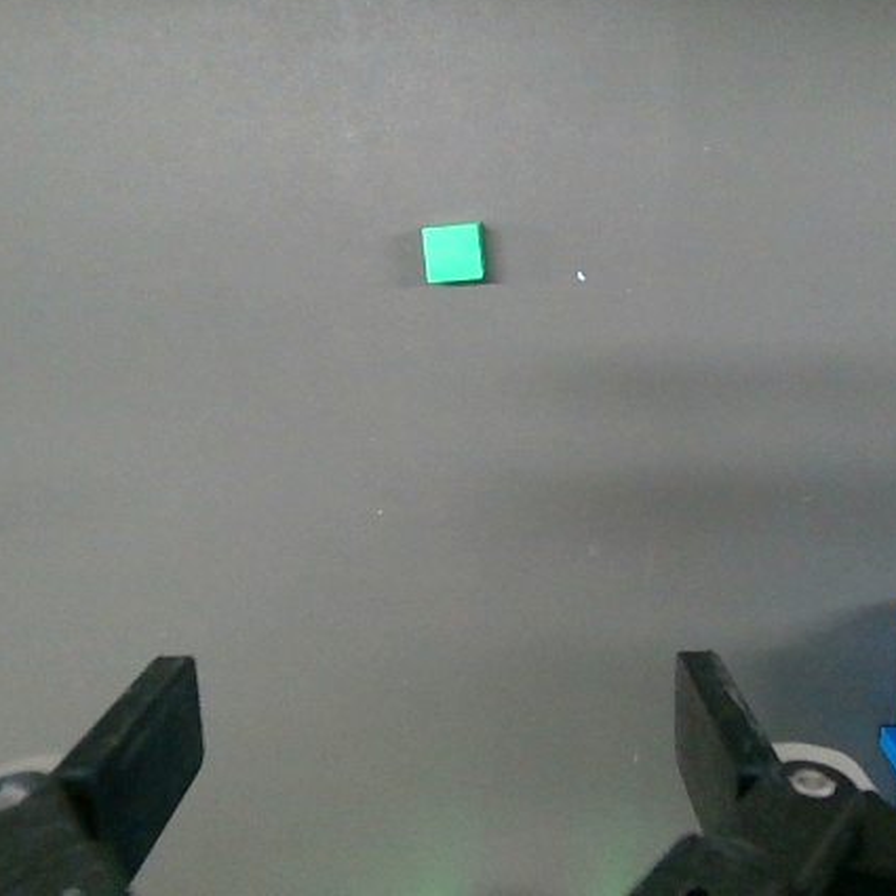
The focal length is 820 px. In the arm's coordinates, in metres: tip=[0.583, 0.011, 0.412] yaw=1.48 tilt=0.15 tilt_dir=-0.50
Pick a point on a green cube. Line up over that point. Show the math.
Green cube: at (454, 247)
Spot straight below the gripper: (512, 354)
Gap right in the image: about -0.036 m
Gap up in the image: about 0.074 m
Image right, in the arm's axes = (cos(yaw), sin(yaw)) = (cos(1.48), sin(1.48)) = (0.091, 0.996)
Image up, in the arm's axes = (-sin(yaw), cos(yaw)) = (-0.996, 0.091)
Move = gap right * image right + gap up * image up = -0.036 * (0.091, 0.996) + 0.074 * (-0.996, 0.091) = (-0.077, -0.029) m
Target = tip + move = (0.583, 0.011) + (-0.077, -0.029) = (0.506, -0.018) m
Length of the move = sqrt((-0.077)^2 + (-0.029)^2) = 0.082 m
Lined up to begin with (within 0.02 m)? 0.082 >= 0.02, so no
